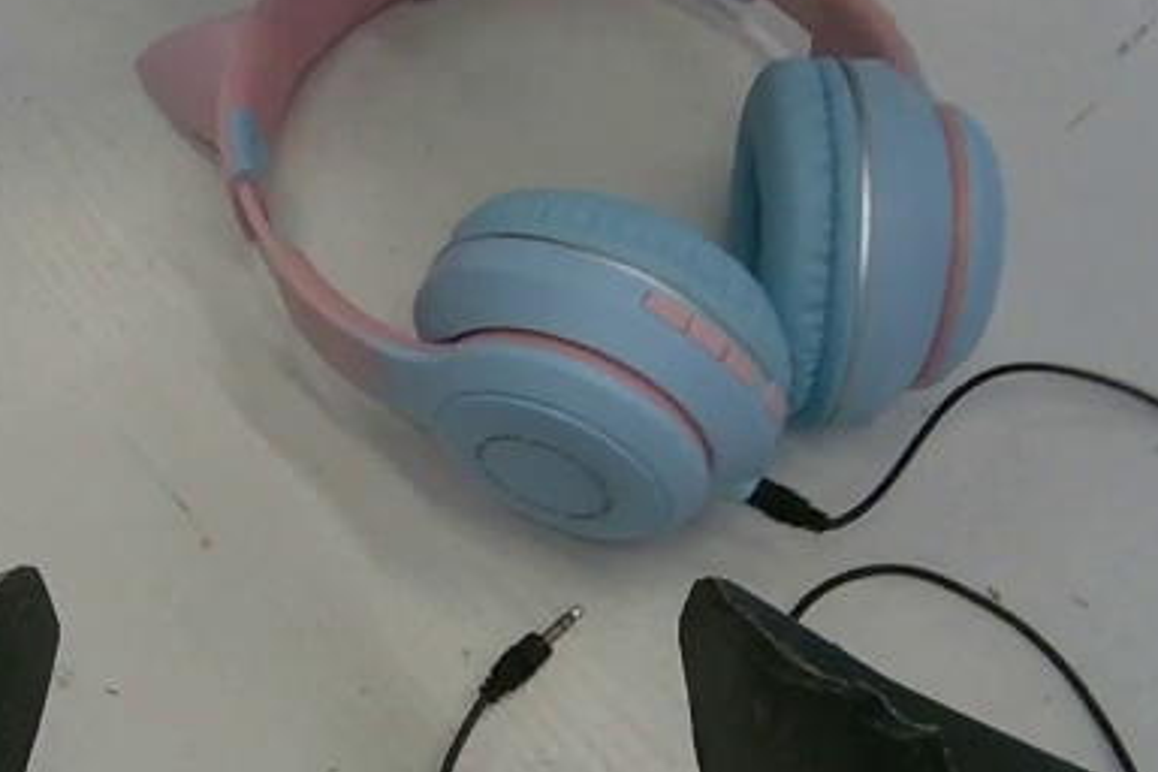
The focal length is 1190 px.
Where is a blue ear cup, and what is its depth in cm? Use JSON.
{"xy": [616, 375], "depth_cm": 24.5}
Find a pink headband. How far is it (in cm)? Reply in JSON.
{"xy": [221, 79], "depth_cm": 33.2}
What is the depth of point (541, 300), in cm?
24.8
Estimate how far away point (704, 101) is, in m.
0.35
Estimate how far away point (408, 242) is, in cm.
33.5
